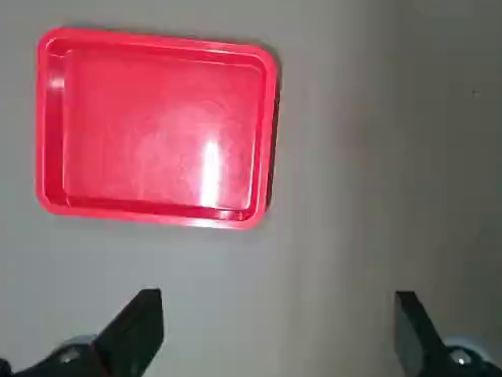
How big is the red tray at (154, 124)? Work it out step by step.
True size ~ 32.9 cm
Edge pixels: (37, 118), (271, 138)
Size in pixels = sqrt((271 - 37)**2 + (138 - 118)**2) = 235 px
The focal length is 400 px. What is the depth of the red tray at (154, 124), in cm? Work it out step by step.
Depth = focal length * true size / size in pixels = 400 * 32.9 / 235 = 56.0 cm
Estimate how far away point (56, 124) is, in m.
0.57
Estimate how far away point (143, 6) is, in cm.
56.2
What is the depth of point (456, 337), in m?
0.64
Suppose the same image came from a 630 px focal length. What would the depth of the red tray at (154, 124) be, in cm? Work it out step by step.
Depth = focal length * true size / size in pixels = 630 * 32.9 / 235 = 88.2 cm
